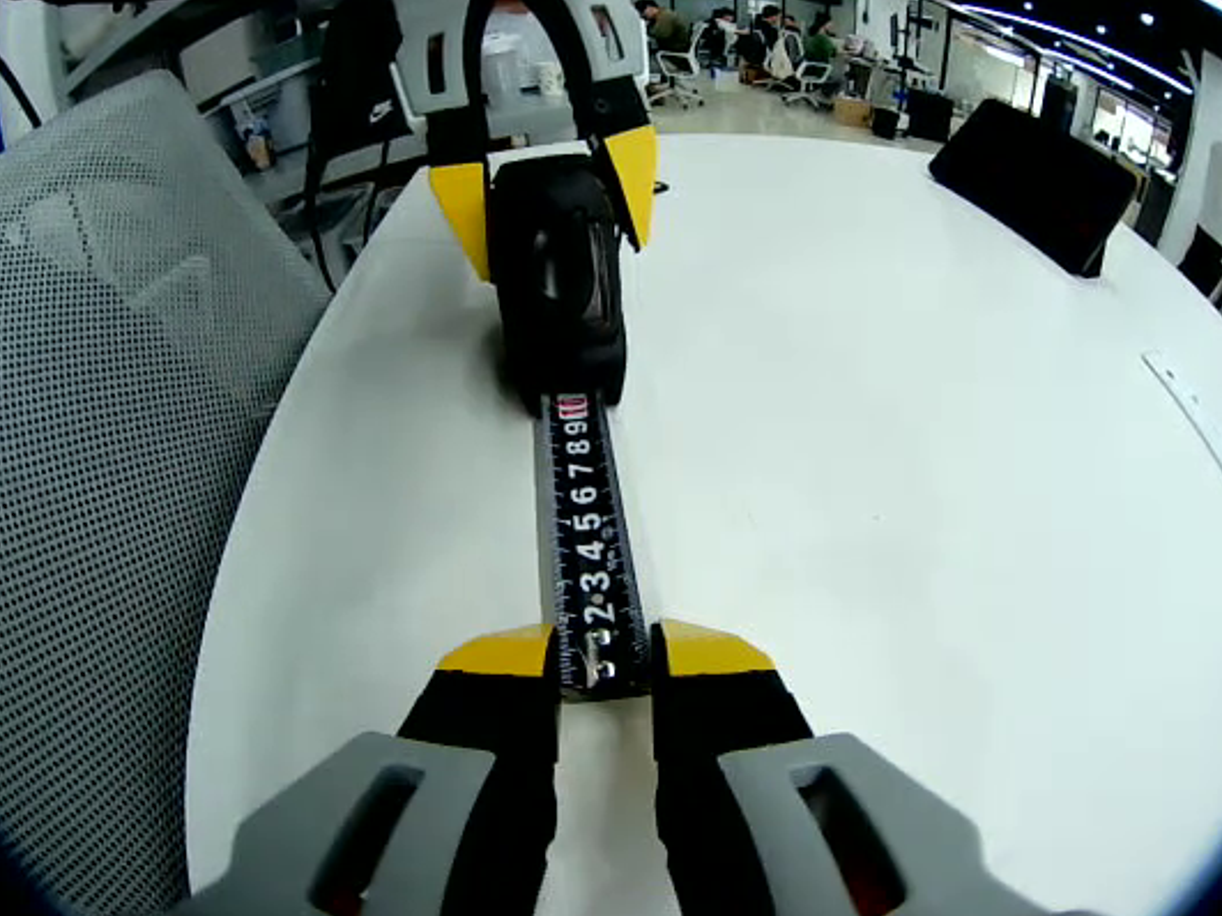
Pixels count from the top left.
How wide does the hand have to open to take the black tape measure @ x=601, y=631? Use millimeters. 24 millimeters
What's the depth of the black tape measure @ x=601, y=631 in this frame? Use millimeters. 115 millimeters
